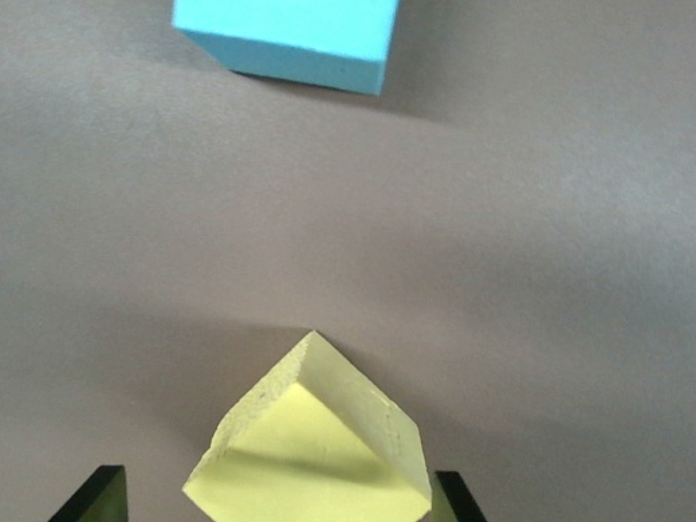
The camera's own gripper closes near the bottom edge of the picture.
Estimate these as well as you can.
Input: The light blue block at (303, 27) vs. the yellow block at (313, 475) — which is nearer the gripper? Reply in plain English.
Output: Looks like the yellow block.
